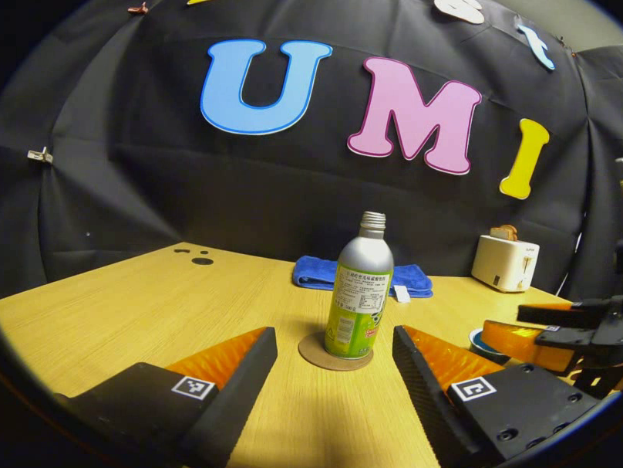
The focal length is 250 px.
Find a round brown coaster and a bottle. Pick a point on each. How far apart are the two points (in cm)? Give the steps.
Round brown coaster: pixel (314, 353), depth ≈ 25.6 cm
Bottle: pixel (365, 264), depth ≈ 23.6 cm
Difference across the image ≈ 14.3 cm
Depth difference = 25.6 - 23.6 = 2.0 cm
Total distance = √(difference across the image² + depth difference²) = √(14.3² + 2.0²) = 14.4 cm
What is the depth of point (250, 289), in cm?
42.6
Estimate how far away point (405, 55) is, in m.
0.506
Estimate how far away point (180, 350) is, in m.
0.199
